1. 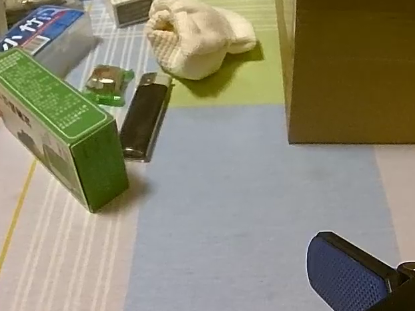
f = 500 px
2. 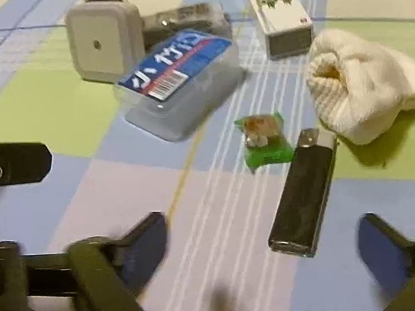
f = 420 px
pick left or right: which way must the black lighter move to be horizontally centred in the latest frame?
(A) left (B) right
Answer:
A
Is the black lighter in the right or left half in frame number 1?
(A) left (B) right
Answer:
A
